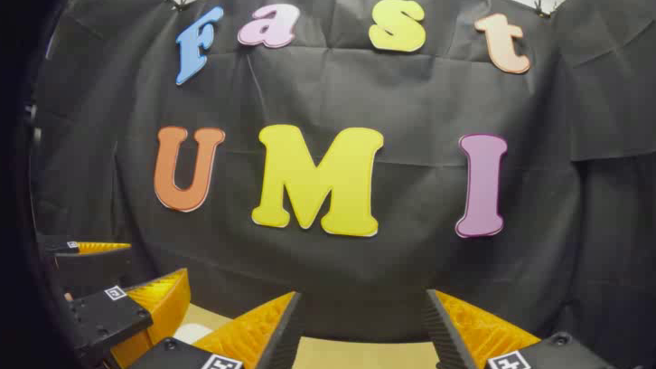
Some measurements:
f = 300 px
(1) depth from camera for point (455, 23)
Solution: 0.813 meters
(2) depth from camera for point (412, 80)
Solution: 0.807 meters
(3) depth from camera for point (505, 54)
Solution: 0.767 meters
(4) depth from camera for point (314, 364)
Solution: 0.661 meters
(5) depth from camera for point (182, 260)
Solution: 0.917 meters
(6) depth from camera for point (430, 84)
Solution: 0.797 meters
